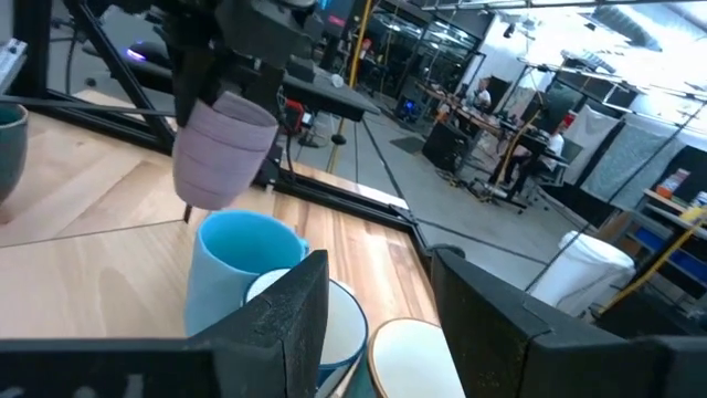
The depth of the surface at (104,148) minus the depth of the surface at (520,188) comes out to -4.09m.
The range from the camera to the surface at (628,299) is 1.98m.
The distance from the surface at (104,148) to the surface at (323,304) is 0.66m.
